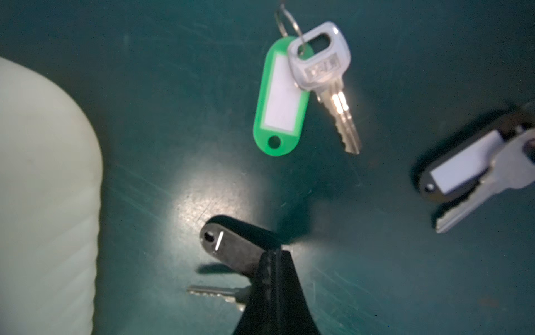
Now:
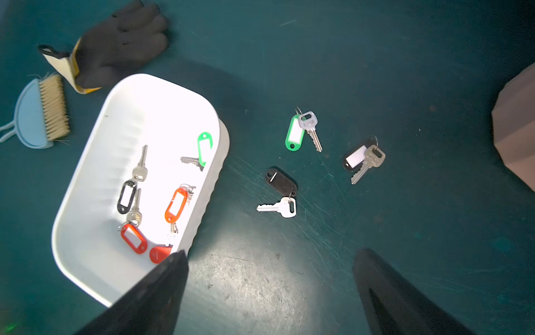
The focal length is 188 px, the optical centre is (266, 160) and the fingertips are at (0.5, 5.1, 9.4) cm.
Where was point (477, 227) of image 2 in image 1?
out of view
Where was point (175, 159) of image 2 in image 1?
out of view
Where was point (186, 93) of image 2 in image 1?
out of view
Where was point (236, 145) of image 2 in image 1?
[123, 147]
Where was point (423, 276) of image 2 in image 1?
out of view
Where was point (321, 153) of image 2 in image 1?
[358, 158]
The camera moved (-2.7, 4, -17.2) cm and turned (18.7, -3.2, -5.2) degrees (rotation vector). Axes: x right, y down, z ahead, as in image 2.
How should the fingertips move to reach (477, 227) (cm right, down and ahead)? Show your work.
Match in image 1: out of view, so can't triangulate
Depth by eye ≈ 21.6 cm
Right of the camera ≈ 24.3 cm
Down from the camera ≈ 7.2 cm
From the fingertips = (right, down, depth) - fingertips = (24.3, 7.2, 21.6) - (0.5, 5.1, 9.4) = (23.8, 2.1, 12.2) cm
Between the fingers? no
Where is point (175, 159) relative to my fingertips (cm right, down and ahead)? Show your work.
Match in image 1: out of view, so can't triangulate
Depth by eye ≈ 28.4 cm
Right of the camera = (x - centre x) * depth / focal length = (175 - 266) * 28.4 / 188 = -13.7 cm
Down from the camera = (y - centre y) * depth / focal length = (159 - 160) * 28.4 / 188 = -0.2 cm
From the fingertips = (right, down, depth) - fingertips = (-13.7, -0.2, 28.4) - (0.5, 5.1, 9.4) = (-14.2, -5.3, 19.0) cm
Between the fingers? no
